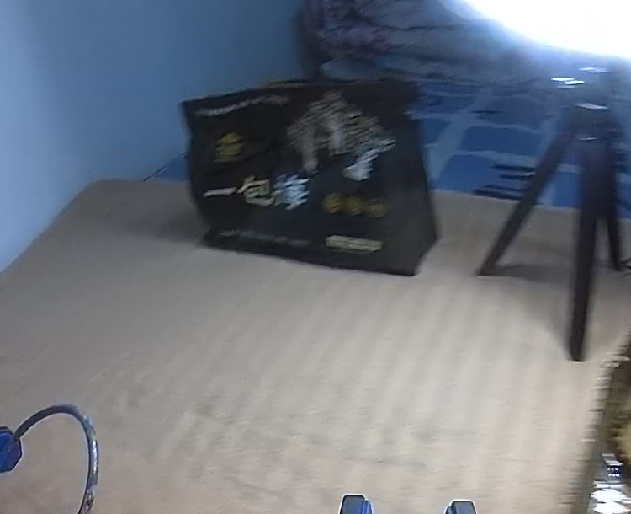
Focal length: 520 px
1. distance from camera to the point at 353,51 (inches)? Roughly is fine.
about 44 in
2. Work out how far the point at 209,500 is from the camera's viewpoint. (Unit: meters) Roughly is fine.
about 0.28 m
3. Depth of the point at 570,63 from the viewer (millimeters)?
about 303 mm
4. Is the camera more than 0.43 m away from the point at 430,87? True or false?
true
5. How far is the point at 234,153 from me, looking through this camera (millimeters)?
about 488 mm
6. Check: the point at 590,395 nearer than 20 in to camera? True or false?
true
